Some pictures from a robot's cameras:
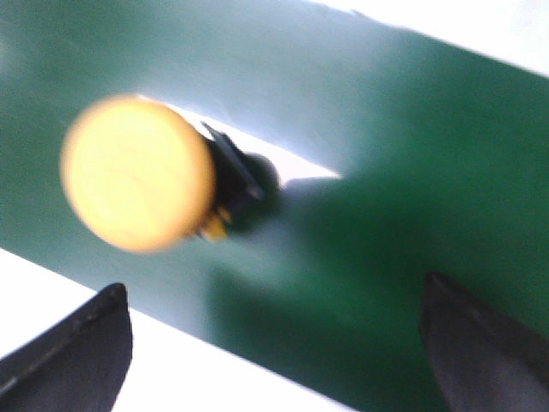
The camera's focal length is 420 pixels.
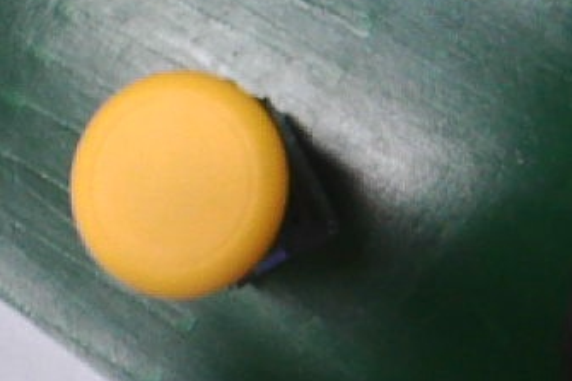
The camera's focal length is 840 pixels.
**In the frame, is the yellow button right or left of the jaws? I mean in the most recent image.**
left

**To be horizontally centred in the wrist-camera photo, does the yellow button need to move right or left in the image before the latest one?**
right

